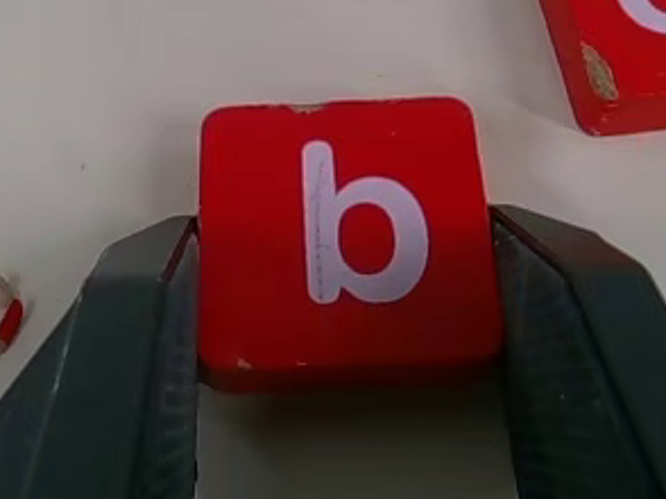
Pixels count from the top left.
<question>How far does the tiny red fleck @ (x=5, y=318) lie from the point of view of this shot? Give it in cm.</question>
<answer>10.6 cm</answer>
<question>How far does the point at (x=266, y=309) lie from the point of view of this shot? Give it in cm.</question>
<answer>9.1 cm</answer>
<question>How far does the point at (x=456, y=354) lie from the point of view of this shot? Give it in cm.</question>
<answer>9.2 cm</answer>
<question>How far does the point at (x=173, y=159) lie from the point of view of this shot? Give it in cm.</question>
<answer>11.4 cm</answer>
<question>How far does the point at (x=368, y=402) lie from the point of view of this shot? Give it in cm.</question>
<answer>10.4 cm</answer>
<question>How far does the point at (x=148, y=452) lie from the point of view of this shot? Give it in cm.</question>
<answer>6.4 cm</answer>
